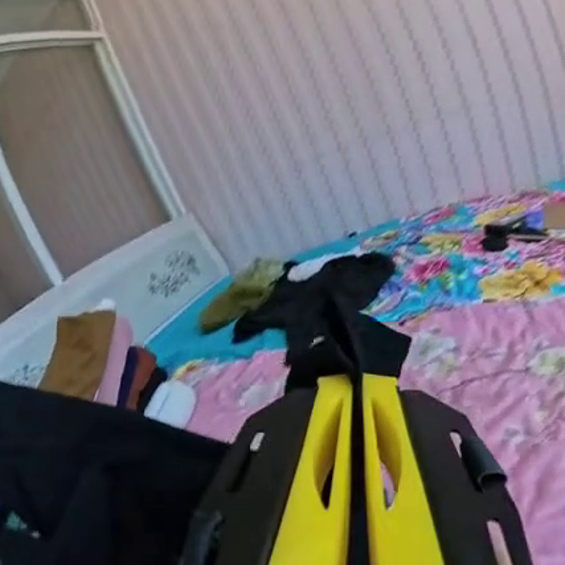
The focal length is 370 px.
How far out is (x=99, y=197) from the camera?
5.605 ft

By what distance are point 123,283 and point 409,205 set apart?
3.773 feet

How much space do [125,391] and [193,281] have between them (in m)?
1.055

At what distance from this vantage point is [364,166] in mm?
1437

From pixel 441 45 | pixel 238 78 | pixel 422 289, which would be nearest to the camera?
pixel 422 289

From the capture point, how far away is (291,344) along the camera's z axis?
80.8 centimetres

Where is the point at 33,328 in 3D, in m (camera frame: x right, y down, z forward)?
(-0.834, 0.105, 1.111)

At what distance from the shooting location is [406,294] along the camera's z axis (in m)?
0.813

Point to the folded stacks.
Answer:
(105, 364)

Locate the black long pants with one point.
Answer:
(85,503)

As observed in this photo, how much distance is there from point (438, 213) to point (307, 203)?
556mm

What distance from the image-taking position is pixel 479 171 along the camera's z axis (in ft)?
4.131

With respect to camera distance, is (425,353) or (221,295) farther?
(221,295)

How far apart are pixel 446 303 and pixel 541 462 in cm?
42.5

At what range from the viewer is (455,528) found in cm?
5.4

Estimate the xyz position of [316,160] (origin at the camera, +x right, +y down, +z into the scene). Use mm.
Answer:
(125, -497, 1499)

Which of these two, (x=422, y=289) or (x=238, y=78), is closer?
(x=422, y=289)

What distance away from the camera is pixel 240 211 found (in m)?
1.714

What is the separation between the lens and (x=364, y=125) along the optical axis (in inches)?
53.78
